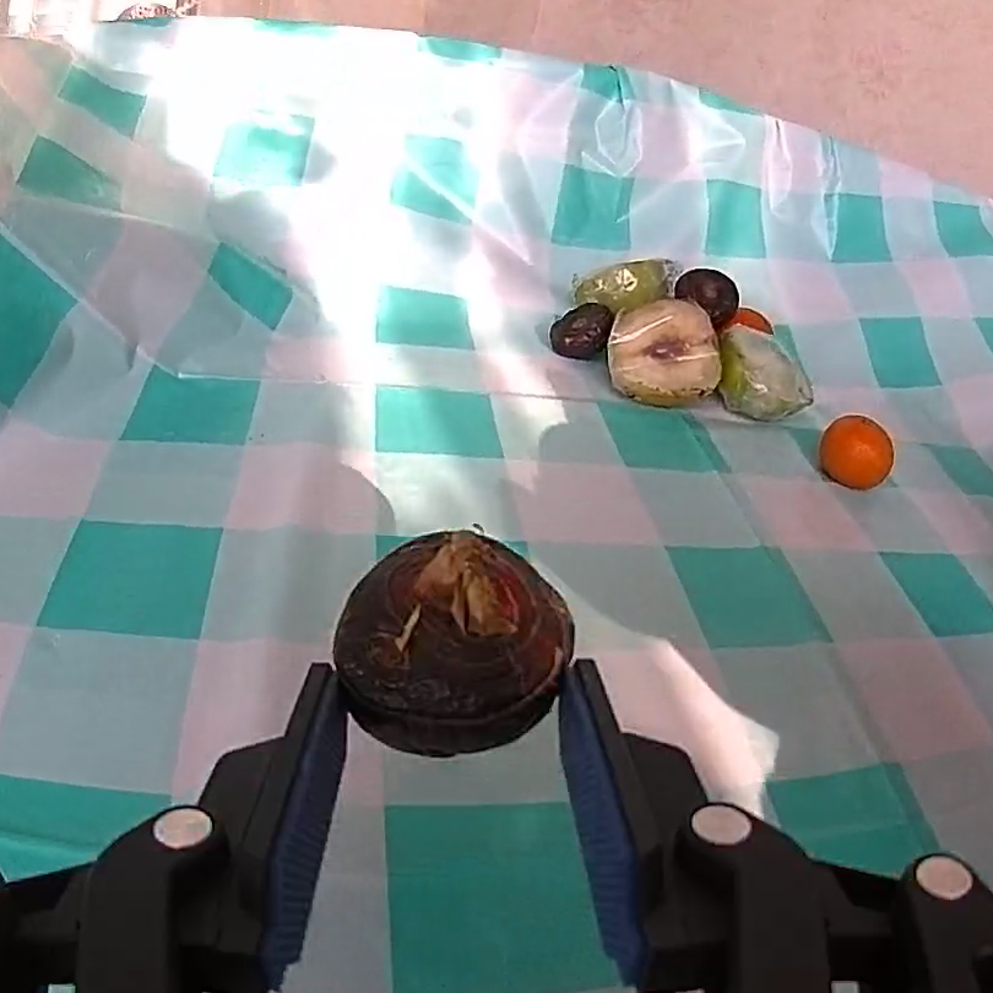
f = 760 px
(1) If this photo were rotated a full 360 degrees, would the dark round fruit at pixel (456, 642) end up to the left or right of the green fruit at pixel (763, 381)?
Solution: left
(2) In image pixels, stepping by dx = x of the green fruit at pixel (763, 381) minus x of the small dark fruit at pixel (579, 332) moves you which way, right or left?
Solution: right
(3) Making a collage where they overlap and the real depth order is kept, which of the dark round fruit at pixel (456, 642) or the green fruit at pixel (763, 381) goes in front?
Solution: the dark round fruit
